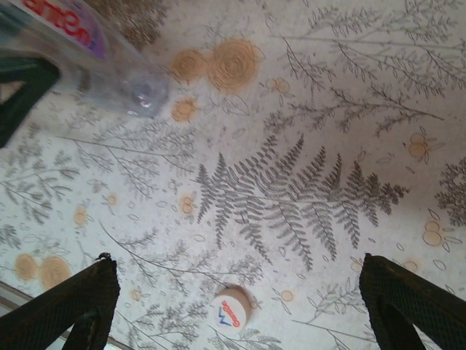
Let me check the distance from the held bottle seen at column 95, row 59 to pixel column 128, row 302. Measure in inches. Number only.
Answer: 8.0
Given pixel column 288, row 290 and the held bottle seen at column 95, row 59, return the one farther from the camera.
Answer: pixel column 288, row 290
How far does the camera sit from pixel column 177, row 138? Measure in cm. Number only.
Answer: 24.6
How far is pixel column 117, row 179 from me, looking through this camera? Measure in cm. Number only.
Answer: 26.3
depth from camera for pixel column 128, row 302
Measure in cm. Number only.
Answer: 25.6
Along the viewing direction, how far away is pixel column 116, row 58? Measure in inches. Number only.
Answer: 7.2
